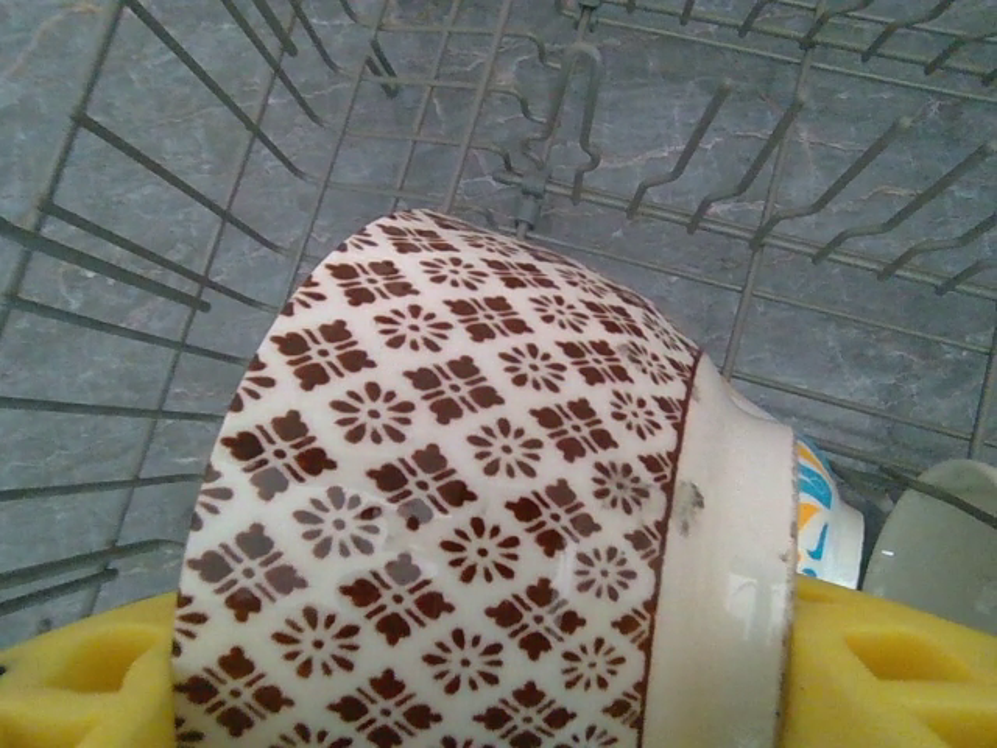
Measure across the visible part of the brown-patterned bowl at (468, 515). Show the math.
Physical size ≈ 7.1 cm
Opposite edges: (206, 478), (793, 478)
Apparent size = 793 - 206 = 587 px
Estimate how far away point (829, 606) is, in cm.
7.6
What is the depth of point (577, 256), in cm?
32.4
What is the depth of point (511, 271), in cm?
8.6
